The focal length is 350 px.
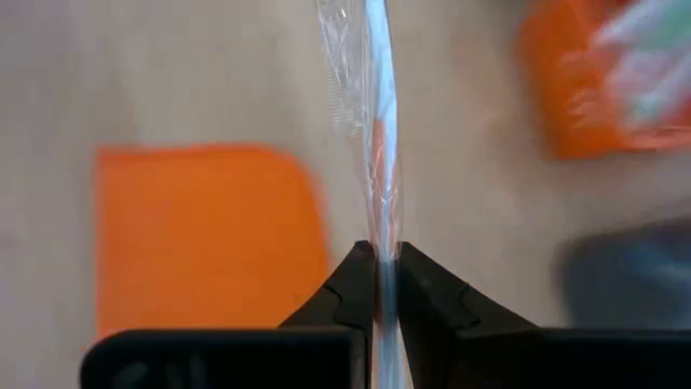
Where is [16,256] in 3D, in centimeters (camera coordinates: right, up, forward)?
(-13.6, -2.5, 14.3)

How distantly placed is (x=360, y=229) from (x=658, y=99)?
18.3 cm

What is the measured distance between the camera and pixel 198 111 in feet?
0.554

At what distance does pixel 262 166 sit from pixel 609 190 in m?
0.204

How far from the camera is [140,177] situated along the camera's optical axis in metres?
0.156

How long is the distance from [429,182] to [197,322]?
0.130 metres

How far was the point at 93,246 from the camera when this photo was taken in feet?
0.487

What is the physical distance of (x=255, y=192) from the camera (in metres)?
0.164

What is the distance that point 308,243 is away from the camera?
164 millimetres

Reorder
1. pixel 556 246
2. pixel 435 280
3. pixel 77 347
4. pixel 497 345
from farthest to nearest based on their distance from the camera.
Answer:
pixel 556 246 > pixel 77 347 > pixel 435 280 > pixel 497 345

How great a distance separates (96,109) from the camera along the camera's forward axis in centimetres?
16.0

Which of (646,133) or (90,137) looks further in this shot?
(646,133)

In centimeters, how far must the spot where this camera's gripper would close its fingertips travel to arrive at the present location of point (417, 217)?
7.7

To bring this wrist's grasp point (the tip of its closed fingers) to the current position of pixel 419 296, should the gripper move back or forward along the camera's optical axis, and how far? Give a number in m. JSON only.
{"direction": "back", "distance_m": 0.035}

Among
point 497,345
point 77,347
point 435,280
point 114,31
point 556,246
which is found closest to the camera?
point 497,345

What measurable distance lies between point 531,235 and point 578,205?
0.124ft

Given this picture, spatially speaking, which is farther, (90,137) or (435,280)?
(90,137)

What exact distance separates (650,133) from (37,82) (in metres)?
0.308

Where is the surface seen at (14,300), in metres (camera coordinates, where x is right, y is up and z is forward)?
(-0.134, -0.042, 0.139)

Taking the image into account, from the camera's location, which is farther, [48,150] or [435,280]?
[48,150]

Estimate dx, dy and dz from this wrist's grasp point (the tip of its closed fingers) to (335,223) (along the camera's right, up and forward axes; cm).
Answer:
(-1.6, 0.5, 6.3)

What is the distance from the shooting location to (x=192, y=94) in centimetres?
17.0

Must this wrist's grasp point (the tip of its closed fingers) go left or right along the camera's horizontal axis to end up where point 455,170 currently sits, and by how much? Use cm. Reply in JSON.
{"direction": "right", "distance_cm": 4.8}

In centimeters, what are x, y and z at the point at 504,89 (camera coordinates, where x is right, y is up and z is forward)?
(9.5, 6.4, 20.8)

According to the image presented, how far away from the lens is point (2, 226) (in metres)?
0.144

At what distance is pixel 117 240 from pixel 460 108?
185 millimetres

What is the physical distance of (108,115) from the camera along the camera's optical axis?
0.160 m
